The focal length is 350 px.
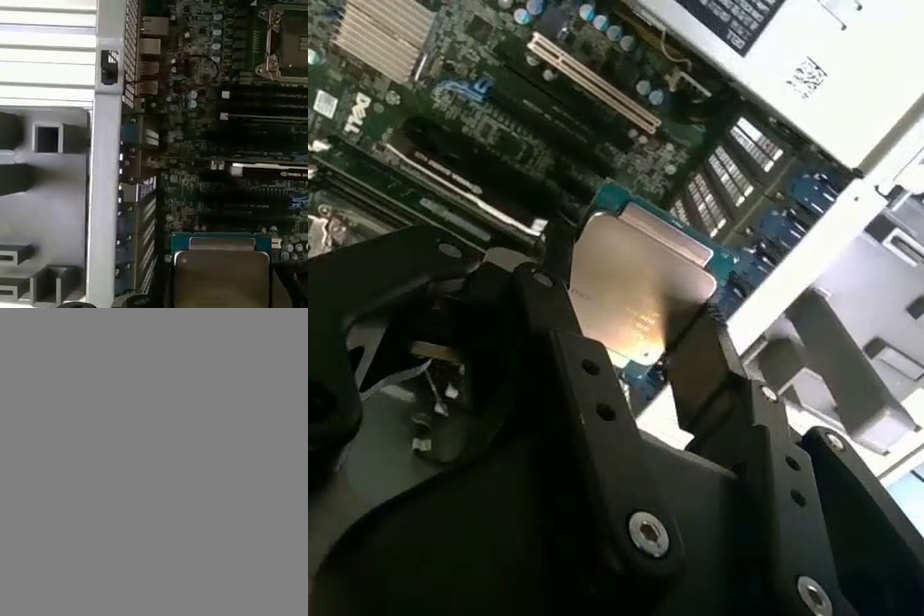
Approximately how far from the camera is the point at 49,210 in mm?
387

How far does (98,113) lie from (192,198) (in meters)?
0.173

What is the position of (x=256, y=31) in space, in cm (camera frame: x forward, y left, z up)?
(34.3, -10.1, 12.2)

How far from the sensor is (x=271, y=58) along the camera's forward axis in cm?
33.9

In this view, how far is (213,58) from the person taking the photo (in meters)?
0.341

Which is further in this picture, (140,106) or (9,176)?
(9,176)

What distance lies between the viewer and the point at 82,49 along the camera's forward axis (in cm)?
38.8

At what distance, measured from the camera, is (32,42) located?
39.6cm

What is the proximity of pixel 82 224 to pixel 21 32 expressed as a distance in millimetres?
216

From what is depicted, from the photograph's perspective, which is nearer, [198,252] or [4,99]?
[198,252]

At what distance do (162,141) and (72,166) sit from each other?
103 millimetres

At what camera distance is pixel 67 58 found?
39.1cm

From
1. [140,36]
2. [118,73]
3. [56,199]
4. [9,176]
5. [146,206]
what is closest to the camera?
[118,73]

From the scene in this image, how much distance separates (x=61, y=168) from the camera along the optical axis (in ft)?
1.265

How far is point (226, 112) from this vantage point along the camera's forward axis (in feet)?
1.111

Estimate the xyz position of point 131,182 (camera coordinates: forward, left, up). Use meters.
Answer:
(0.247, 0.015, -0.020)

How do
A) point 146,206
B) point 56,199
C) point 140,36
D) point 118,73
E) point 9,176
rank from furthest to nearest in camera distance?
point 56,199, point 9,176, point 140,36, point 146,206, point 118,73

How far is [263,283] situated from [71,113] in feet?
0.952

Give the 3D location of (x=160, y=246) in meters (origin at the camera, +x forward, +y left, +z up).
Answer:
(0.353, -0.008, -0.094)

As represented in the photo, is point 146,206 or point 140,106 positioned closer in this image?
point 146,206

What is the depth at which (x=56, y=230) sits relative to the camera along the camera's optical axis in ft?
1.267

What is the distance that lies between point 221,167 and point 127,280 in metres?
0.119

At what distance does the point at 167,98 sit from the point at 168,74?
0.026 metres
